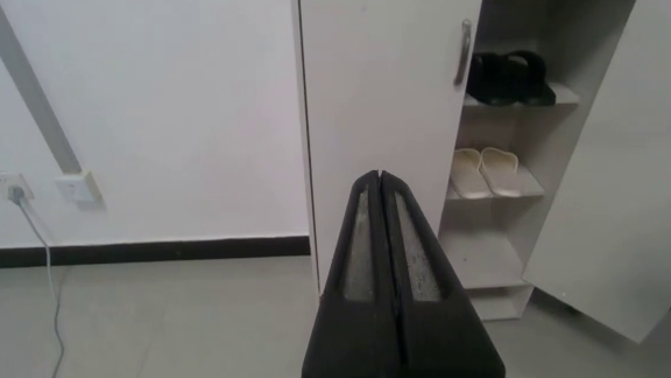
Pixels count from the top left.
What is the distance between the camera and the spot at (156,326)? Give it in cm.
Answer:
approximately 110.9 centimetres
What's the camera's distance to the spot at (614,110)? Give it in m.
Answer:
approximately 0.700 metres
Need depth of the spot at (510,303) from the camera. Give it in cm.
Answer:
approximately 112.1 centimetres
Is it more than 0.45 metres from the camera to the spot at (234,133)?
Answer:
yep
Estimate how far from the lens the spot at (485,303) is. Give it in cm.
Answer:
approximately 112.5 centimetres
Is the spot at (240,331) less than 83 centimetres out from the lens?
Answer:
nope
